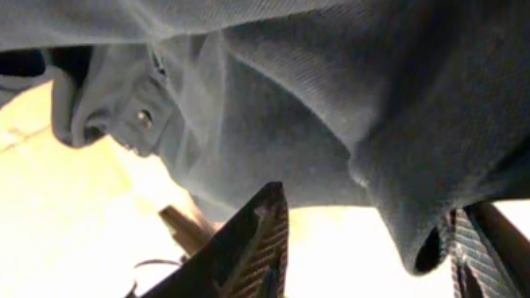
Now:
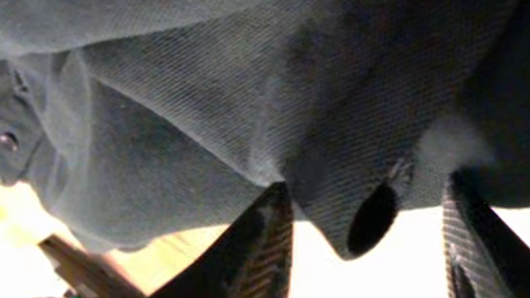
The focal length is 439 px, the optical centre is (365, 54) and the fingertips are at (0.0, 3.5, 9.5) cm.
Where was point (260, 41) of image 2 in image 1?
[394, 24]
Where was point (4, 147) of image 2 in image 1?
[141, 124]
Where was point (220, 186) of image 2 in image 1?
[336, 169]
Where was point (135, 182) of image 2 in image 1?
[261, 158]
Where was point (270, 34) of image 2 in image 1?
[404, 18]
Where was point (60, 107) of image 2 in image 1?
[195, 87]
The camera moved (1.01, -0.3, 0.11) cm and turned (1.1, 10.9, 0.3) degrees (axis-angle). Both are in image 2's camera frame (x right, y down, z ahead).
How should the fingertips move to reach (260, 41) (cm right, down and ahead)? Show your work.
Same point in image 1: (394, 24)
Lens distortion: small
With the camera's turn undone = (394, 24) rotated by (-1.1, -10.9, -0.3) degrees = (310, 32)
Parallax in x = 310 − 260 = 50 px
Pixels from centre = 310 − 365 = -55 px
Depth = (focal length × move right − pixels from centre × move ahead) ÷ parallax = (439 × 1.01 − (-55) × 0.11) ÷ 50 = (443.39 − (-6.05)) ÷ 50 = 449.44 ÷ 50 = 9.0 cm
Right of the camera = (x − centre x) × depth ÷ focal length = (260 − 365) × 9.0 ÷ 439 = -2.2 cm
Down from the camera = (y − centre y) × depth ÷ focal length = (41 − 54) × 9.0 ÷ 439 = -0.3 cm
Offset = (right, down, depth) − fingertips = (-2.2, -0.3, 9.0) − (0.0, 3.5, 9.5) = (-2.2, -3.8, -0.5) cm
Would the fingertips close on that exact spot? no
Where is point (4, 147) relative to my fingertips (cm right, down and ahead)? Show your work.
Same point in image 1: (141, 124)
Lens distortion: small, but the point shifts too little to triangulate reliably
Depth by eye ≈ 25.6 cm
Right of the camera ≈ -21.3 cm
Down from the camera ≈ 5.5 cm
Offset = (right, down, depth) − fingertips = (-21.3, 5.5, 25.6) − (0.0, 3.5, 9.5) = (-21.3, 2.0, 16.1) cm
Would the fingertips close on that exact spot? no
